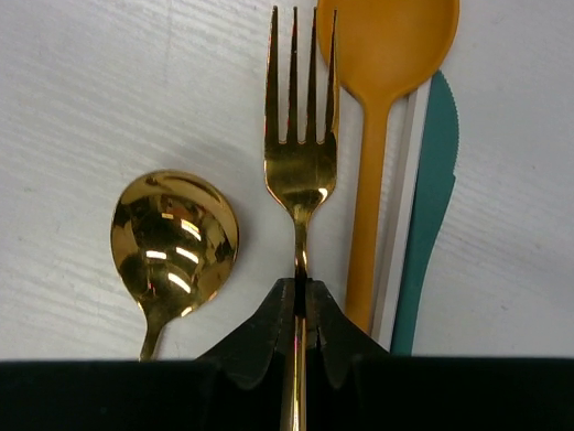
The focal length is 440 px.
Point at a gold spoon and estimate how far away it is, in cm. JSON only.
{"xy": [175, 236], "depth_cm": 12.2}
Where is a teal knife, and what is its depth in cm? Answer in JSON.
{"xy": [430, 208], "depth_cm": 15.0}
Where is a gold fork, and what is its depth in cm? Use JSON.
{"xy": [302, 152], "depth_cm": 13.5}
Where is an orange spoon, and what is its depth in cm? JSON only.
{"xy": [389, 32], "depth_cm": 12.4}
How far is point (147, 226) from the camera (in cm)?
12.2
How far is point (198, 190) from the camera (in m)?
0.122
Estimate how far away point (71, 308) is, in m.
0.148
